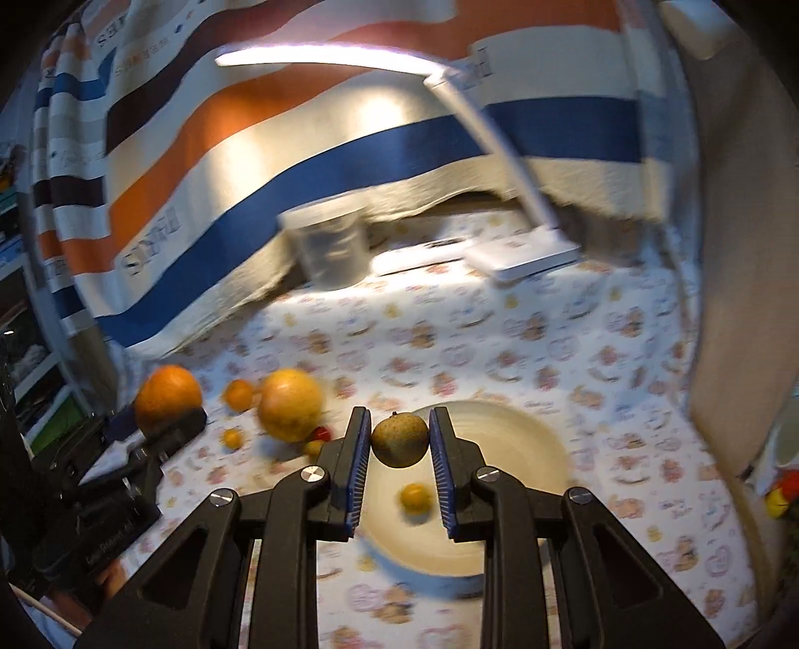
Q1. Working up from the photo's lower edge, would the tiny orange fruit at [231, 438] be met later than the white desk lamp?
A1. no

Q2. If this photo were converted to a disparity image with closer points shown lighter, which would be darker, the tiny orange fruit at [231, 438] or the small brownish-green round fruit at [399, 444]?
A2. the tiny orange fruit

Q3. After mirroring the image top-to-bottom, which would appear higher, the white desk lamp or the tiny orange fruit at [231, 438]?
A3. the tiny orange fruit

Q4. Which way should the camera pan to push the tiny orange fruit at [231, 438] further from the centre of the view, right or left?
A4. right

Q5. If this picture were rotated 180 degrees, would the white desk lamp end up to the left or right of the grey cup?
A5. left

Q6. To make the centring error on the mandarin at [238, 394] worse, should the camera be rotated right or left?
A6. right

